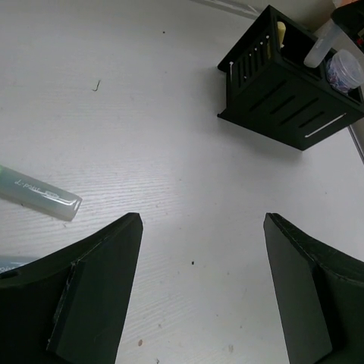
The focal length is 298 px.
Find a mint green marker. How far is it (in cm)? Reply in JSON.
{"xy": [22, 190], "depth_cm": 27.1}
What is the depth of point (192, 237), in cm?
36.0
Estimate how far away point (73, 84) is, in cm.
34.6
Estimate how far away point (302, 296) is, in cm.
8.7
